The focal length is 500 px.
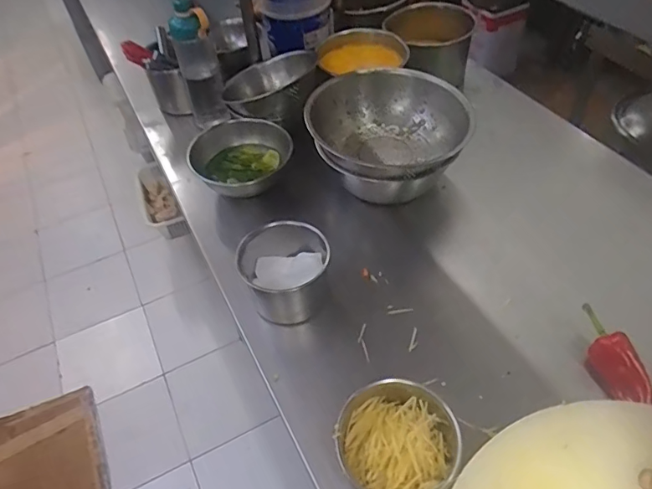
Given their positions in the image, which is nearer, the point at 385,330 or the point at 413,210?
the point at 385,330

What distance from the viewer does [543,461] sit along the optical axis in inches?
17.00

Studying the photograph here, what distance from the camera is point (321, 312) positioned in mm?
675

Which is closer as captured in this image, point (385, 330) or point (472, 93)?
point (385, 330)

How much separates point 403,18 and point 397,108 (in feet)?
0.917

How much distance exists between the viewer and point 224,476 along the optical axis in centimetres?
134.0

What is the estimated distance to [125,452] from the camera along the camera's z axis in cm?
139.5

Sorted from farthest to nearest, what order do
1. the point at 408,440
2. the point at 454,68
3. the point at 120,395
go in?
the point at 120,395, the point at 454,68, the point at 408,440

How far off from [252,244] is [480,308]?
31.9 cm

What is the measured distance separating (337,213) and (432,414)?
411 mm

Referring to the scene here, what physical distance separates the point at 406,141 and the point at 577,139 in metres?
0.278

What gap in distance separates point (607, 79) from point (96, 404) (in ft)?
5.908

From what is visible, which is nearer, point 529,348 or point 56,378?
point 529,348

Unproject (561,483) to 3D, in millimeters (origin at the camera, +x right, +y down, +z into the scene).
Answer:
(197, 200, 418)

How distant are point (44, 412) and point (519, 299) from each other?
54.13 inches

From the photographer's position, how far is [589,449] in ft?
1.438

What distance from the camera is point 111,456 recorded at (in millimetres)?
1398

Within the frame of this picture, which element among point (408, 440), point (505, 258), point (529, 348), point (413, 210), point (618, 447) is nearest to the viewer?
point (618, 447)

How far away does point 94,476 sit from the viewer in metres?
1.357

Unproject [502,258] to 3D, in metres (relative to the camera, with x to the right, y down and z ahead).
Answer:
(0.262, 0.020, 0.739)

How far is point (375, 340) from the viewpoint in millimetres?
647

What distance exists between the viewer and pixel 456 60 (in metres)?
0.976

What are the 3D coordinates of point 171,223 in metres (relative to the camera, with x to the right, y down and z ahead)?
(-0.506, -0.070, 1.631)
